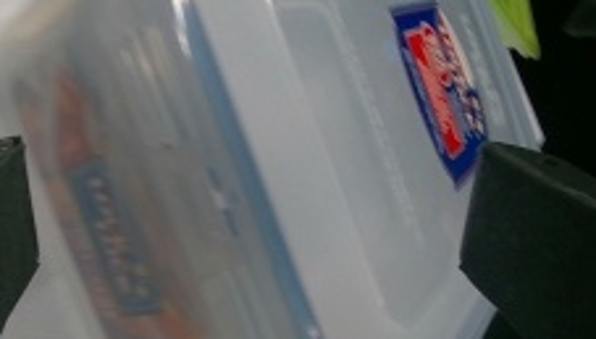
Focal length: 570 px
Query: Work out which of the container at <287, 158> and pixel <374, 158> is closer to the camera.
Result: That would be the container at <287, 158>.
